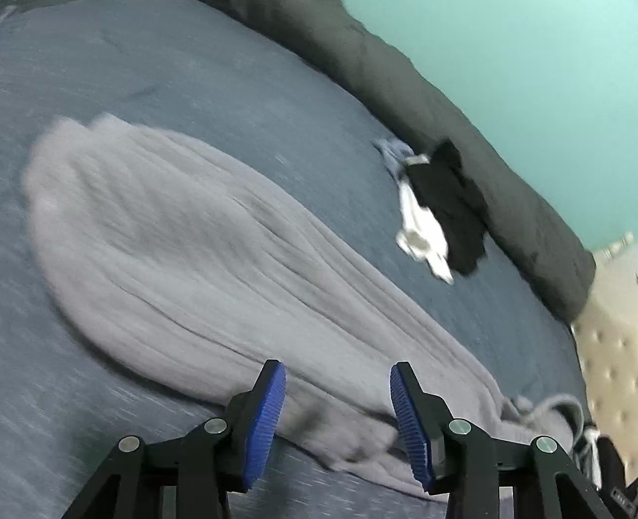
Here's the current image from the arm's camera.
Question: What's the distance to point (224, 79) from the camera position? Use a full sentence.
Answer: Point (224, 79) appears at a camera distance of 414 millimetres.

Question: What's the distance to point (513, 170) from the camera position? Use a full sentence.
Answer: Point (513, 170) appears at a camera distance of 983 millimetres.

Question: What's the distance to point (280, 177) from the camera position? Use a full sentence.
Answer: Point (280, 177) appears at a camera distance of 351 millimetres.

